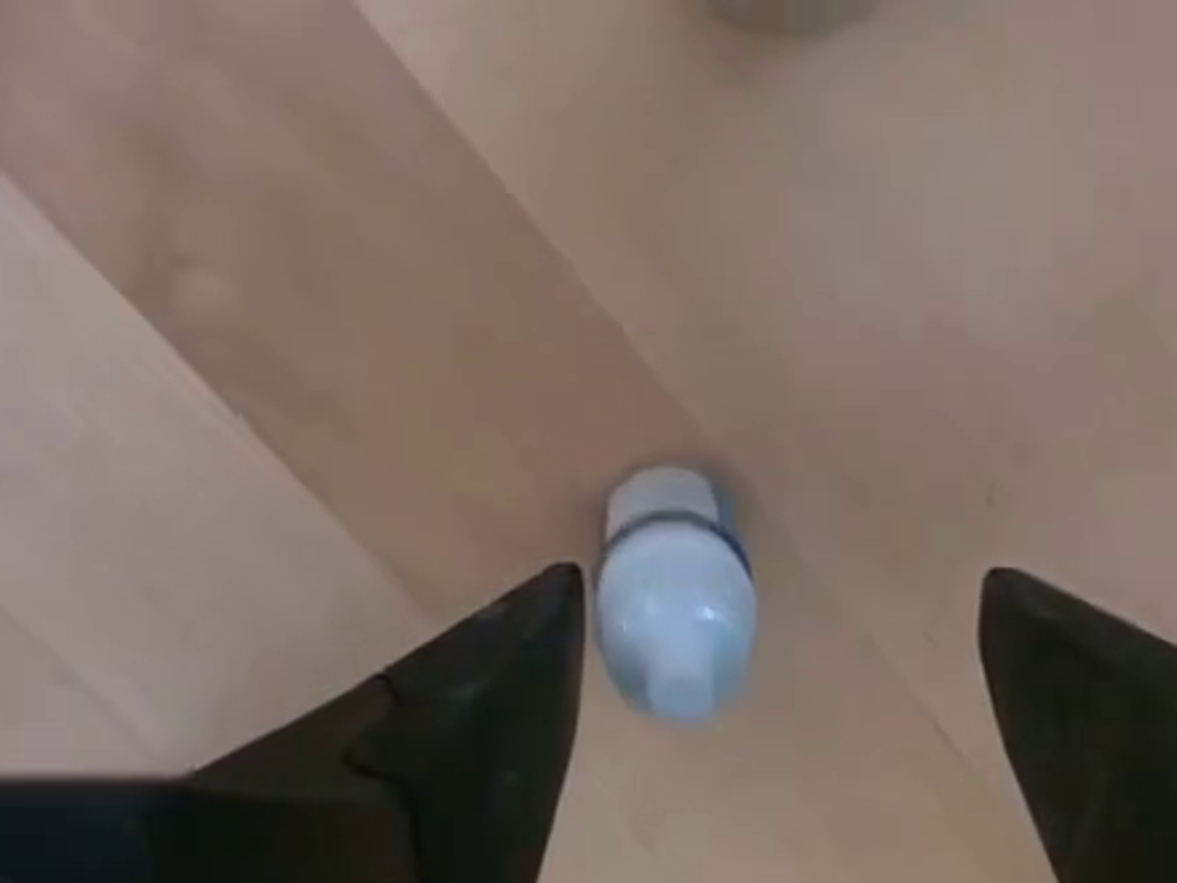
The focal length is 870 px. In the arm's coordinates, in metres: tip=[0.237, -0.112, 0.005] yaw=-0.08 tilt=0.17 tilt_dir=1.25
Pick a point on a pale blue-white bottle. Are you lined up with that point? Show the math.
Pale blue-white bottle: pixel (667, 595)
Spot straight below the gripper: (773, 580)
Gap right in the image ≈ -0.015 m
Gap up in the image ≈ 0.011 m
Image right, in the arm's axes = (cos(yaw), sin(yaw)) = (cos(-0.08), sin(-0.08)) = (0.997, -0.080)
Image up, in the arm's axes = (-sin(yaw), cos(yaw)) = (0.080, 0.997)
Move = gap right × image right + gap up × image up = -0.015 × (0.997, -0.080) + 0.011 × (0.080, 0.997) = (-0.014, 0.012) m
Goal = tip + move = (0.237, -0.112) + (-0.014, 0.012) = (0.223, -0.100) m
Length of the move = √((-0.014)² + 0.012²) = 0.018 m
Lined up (within 0.02 m)? 0.018 < 0.02, so yes
